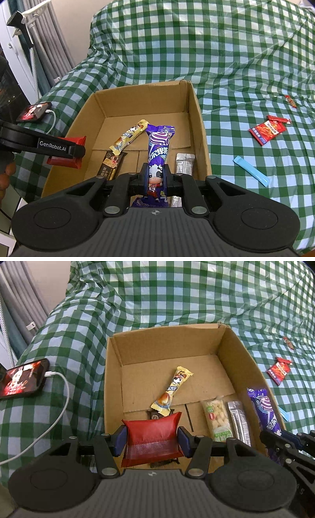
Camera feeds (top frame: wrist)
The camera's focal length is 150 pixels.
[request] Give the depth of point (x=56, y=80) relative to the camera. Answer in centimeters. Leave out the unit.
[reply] 69.9
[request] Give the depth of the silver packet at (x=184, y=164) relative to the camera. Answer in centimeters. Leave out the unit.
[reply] 30.1
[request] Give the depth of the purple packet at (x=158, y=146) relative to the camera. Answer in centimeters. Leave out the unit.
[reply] 15.7
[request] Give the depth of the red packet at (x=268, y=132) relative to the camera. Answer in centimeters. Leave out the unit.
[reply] 33.9
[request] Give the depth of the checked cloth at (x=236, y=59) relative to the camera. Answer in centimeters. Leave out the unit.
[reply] 45.5
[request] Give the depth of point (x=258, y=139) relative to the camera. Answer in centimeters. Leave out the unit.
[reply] 33.4
